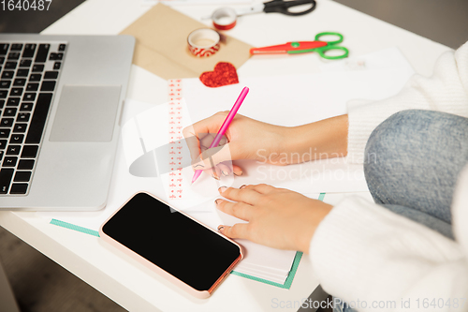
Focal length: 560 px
camera range to the smartphone ... 62.6 cm
the kraft paper envelope/the spot at (347, 244) farther from lens ... the kraft paper envelope
the pink phone case depth (from camera) ... 61.3 cm
